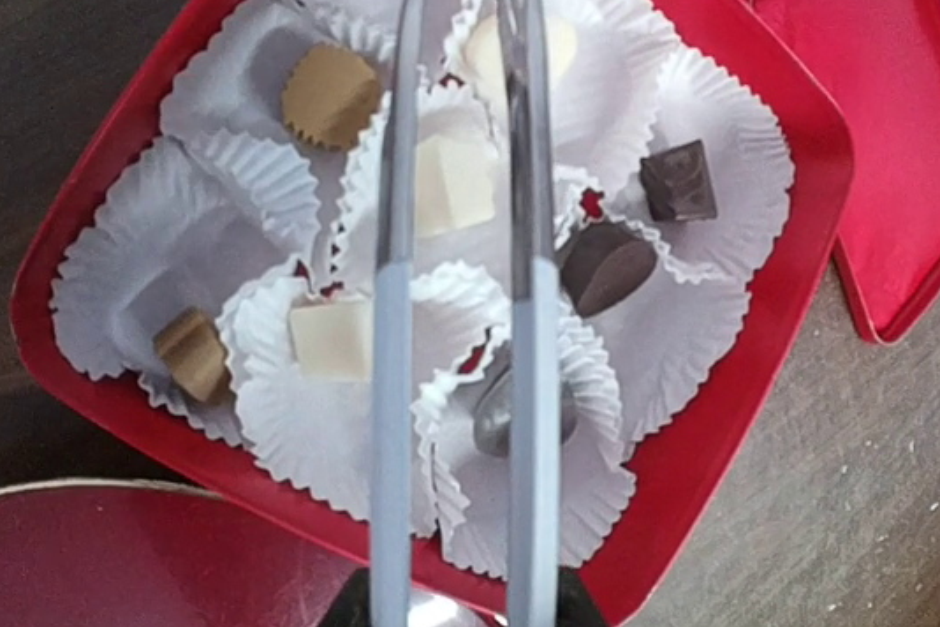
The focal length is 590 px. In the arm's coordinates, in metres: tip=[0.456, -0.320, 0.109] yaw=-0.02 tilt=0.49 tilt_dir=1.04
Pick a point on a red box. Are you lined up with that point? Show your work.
Red box: pixel (680, 465)
Going straight down, the gripper lands at: (461, 596)
Gap right in the image ~ 0.085 m
Gap up in the image ~ -0.001 m
Image right, in the arm's axes = (cos(yaw), sin(yaw)) = (cos(-0.02), sin(-0.02)) = (1.000, -0.020)
Image up, in the arm's axes = (-sin(yaw), cos(yaw)) = (0.020, 1.000)
Move = gap right * image right + gap up * image up = 0.085 * (1.000, -0.020) + (-0.001) * (0.020, 1.000) = (0.085, -0.003) m
Target = tip + move = (0.456, -0.320) + (0.085, -0.003) = (0.541, -0.323) m
Distance to move = sqrt(0.085**2 + (-0.003)**2) = 0.085 m
Lined up (within 0.02 m)? 0.085 >= 0.02, so no
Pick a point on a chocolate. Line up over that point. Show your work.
Chocolate: pixel (676, 175)
Going straight down, the gripper lands at: (461, 596)
Gap right in the image ~ 0.088 m
Gap up in the image ~ 0.090 m
Image right, in the arm's axes = (cos(yaw), sin(yaw)) = (cos(-0.02), sin(-0.02)) = (1.000, -0.020)
Image up, in the arm's axes = (-sin(yaw), cos(yaw)) = (0.020, 1.000)
Move = gap right * image right + gap up * image up = 0.088 * (1.000, -0.020) + 0.090 * (0.020, 1.000) = (0.090, 0.088) m
Target = tip + move = (0.456, -0.320) + (0.090, 0.088) = (0.546, -0.232) m
Distance to move = sqrt(0.090**2 + 0.088**2) = 0.126 m
Already lined up (within 0.02 m)? 0.126 >= 0.02, so no
